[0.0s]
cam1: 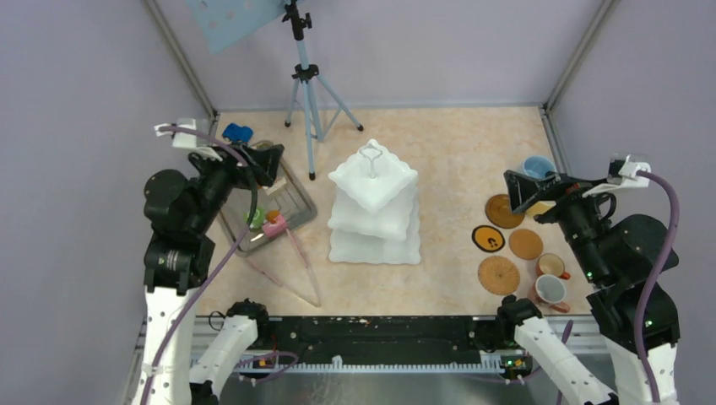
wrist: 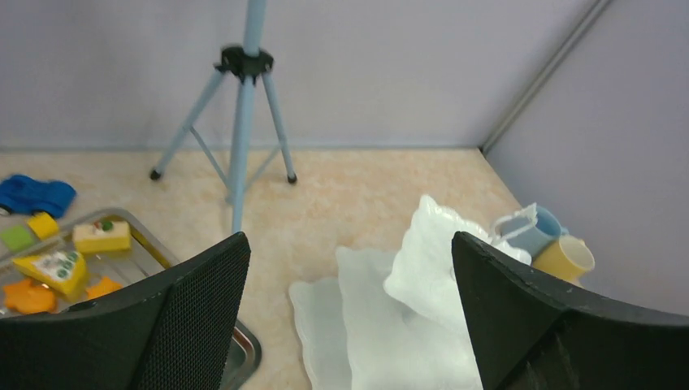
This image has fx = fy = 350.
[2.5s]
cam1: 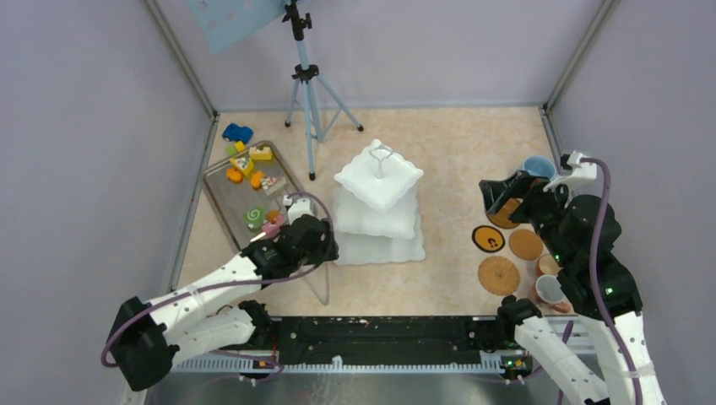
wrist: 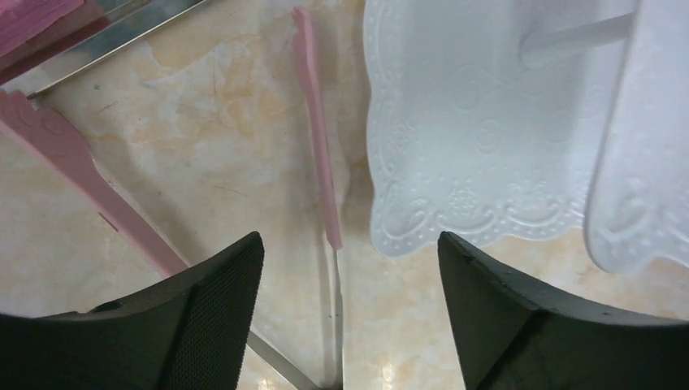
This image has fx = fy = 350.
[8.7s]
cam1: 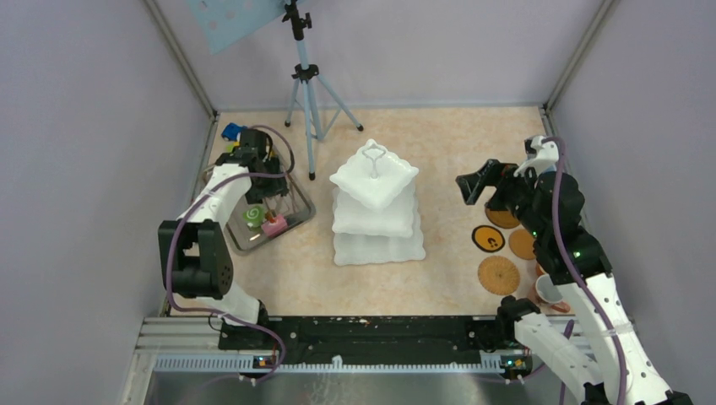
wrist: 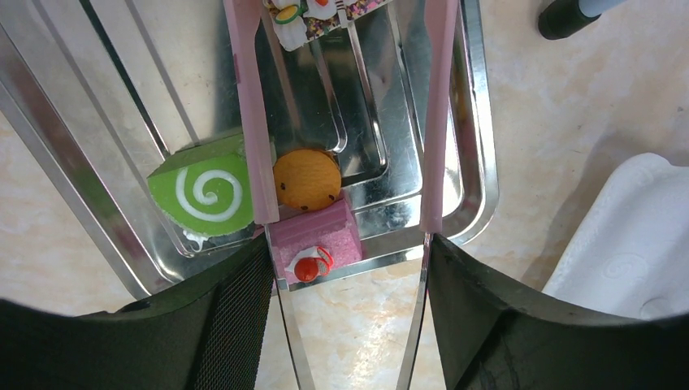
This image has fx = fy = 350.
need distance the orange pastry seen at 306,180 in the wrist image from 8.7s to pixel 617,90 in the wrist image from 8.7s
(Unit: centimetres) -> 19.8
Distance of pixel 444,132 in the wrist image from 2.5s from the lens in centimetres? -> 22.4
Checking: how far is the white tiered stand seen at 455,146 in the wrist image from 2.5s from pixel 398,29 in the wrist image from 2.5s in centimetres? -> 8.0
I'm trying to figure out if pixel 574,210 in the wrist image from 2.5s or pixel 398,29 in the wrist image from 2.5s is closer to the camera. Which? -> pixel 398,29 in the wrist image from 2.5s
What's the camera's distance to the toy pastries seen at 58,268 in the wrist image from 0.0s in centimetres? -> 44.8
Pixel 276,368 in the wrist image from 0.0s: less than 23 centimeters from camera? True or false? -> False
